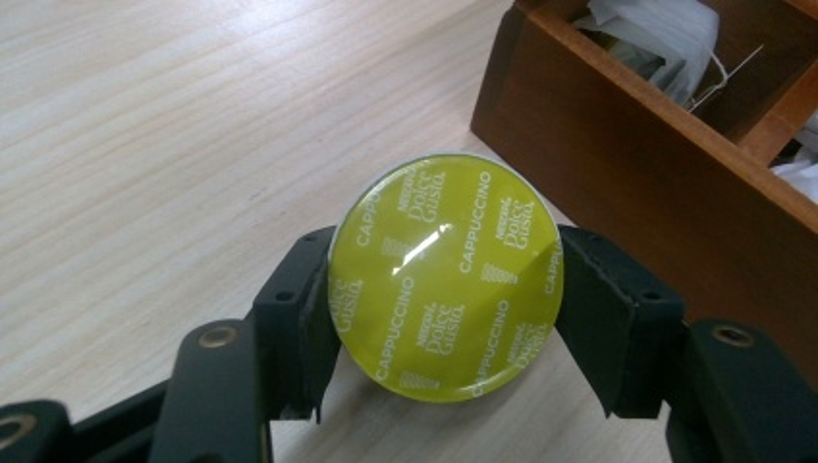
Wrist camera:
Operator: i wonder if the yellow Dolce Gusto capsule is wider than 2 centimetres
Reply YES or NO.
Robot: YES
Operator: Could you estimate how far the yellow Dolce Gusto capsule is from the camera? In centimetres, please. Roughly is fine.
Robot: 8
